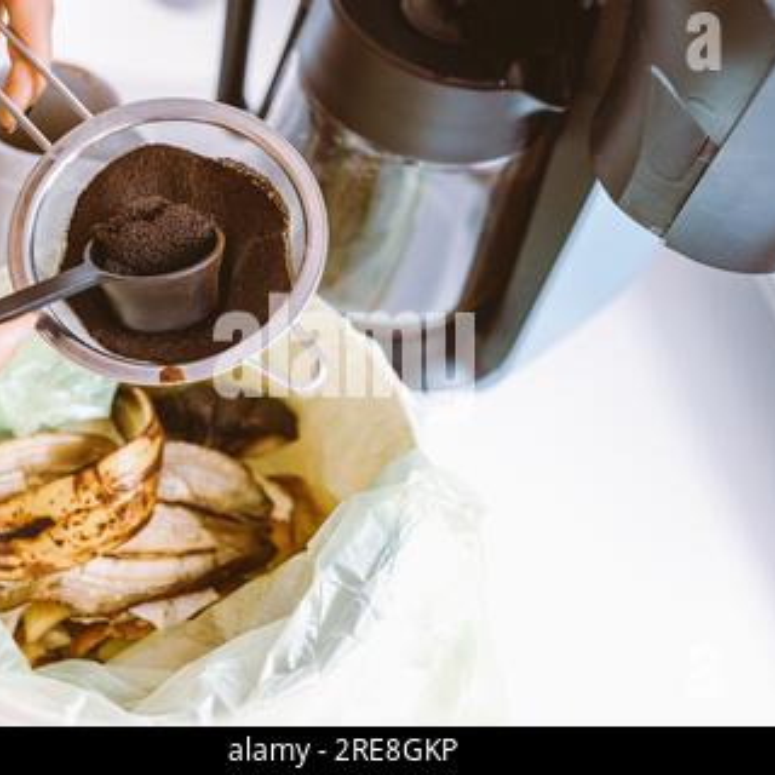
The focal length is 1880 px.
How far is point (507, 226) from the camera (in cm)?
83.9
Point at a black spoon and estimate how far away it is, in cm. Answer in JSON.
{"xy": [122, 291], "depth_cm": 67.6}
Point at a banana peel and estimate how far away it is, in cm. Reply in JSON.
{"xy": [71, 507], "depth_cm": 78.0}
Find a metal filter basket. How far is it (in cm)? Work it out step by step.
Position in the image: (199, 139)
Endpoints: (15, 204), (325, 253)
Size in the image = sqrt((325 - 15)^2 + (253 - 204)^2) = 314 px
Actual size ≈ 11.9 cm
Depth = focal length * actual size / size in the image = 1880 * 11.9 / 314 = 71.2 cm
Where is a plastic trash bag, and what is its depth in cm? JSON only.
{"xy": [240, 647], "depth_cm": 72.8}
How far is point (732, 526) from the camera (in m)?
0.909
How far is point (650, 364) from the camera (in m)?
0.955
